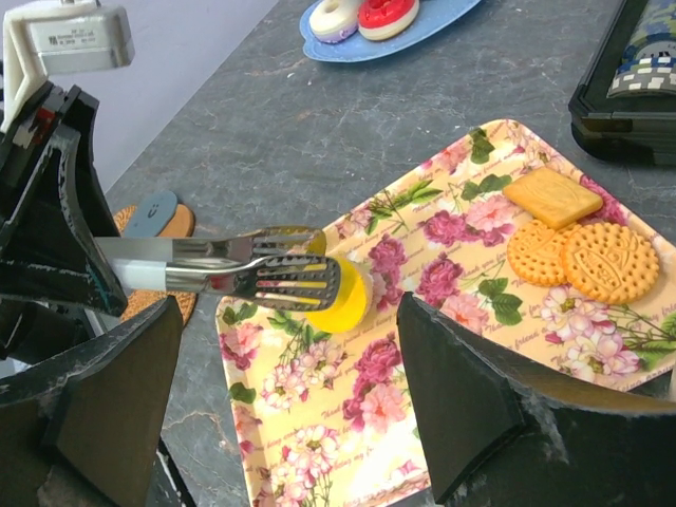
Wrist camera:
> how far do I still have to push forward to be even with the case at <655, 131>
13.8 centimeters.
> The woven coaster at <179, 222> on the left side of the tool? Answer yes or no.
Yes.
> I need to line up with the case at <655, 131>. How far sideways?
Right by 20.9 centimeters.
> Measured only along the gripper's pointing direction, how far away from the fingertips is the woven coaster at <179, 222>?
28.9 centimeters.
